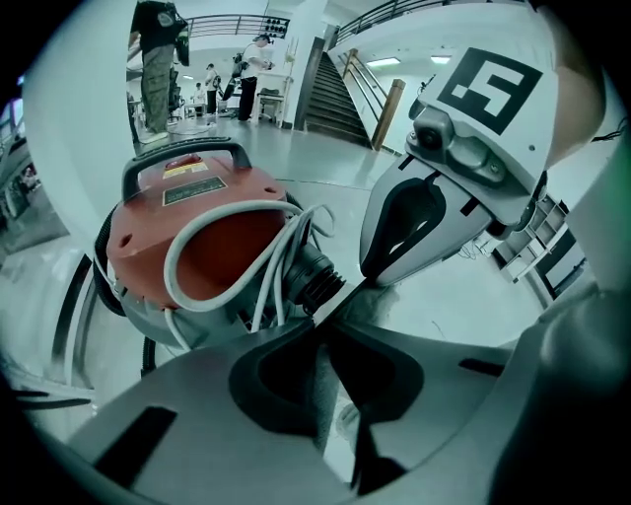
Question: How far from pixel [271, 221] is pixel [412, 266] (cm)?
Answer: approximately 12.1 centimetres

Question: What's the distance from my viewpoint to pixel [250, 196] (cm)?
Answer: approximately 11.8 centimetres

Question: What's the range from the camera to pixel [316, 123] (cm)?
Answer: approximately 165.5 centimetres

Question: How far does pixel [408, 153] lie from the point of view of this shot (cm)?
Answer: approximately 10.8 centimetres

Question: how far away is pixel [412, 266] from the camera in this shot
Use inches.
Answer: approximately 4.0 inches

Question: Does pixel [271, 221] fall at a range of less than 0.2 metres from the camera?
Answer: yes

